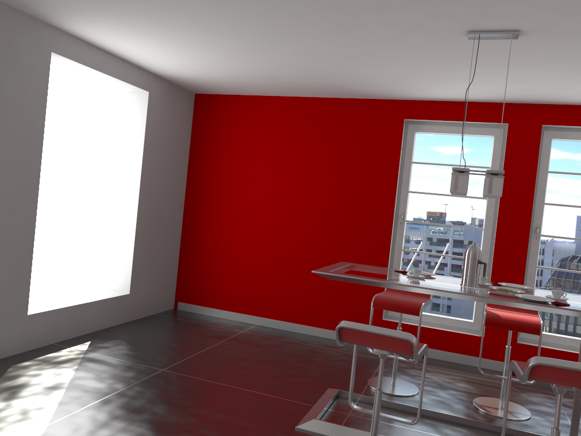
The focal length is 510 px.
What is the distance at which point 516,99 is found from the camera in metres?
4.81

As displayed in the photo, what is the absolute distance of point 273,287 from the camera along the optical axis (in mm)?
5748

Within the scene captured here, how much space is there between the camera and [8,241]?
3.84 metres

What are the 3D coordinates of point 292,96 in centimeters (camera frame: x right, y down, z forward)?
(2, -136, 569)

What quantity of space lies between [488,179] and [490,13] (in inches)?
37.5

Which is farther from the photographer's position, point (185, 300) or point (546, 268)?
point (185, 300)

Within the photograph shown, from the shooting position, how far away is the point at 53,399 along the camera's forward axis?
10.7ft

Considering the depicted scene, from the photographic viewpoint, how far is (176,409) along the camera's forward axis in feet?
10.8

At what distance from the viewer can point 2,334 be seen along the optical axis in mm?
3875

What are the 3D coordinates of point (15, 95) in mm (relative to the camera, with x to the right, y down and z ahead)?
(-2028, -906, 3764)

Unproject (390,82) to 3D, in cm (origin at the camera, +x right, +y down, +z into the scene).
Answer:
(91, -124, 466)

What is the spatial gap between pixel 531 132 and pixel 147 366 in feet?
13.4

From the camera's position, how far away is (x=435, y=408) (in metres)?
3.80

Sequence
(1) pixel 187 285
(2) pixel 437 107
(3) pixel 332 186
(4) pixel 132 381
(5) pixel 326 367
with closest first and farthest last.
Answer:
(4) pixel 132 381 → (5) pixel 326 367 → (2) pixel 437 107 → (3) pixel 332 186 → (1) pixel 187 285

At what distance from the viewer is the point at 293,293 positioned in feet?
18.6

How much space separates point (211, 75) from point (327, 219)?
1.93 metres

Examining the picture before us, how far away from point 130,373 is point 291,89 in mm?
3174

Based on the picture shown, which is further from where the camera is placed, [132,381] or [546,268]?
[546,268]

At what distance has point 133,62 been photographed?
4909mm

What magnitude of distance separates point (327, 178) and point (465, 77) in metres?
1.82

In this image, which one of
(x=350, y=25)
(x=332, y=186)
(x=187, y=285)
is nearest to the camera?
(x=350, y=25)

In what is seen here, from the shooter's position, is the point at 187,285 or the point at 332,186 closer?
the point at 332,186

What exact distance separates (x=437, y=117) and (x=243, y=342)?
298 cm
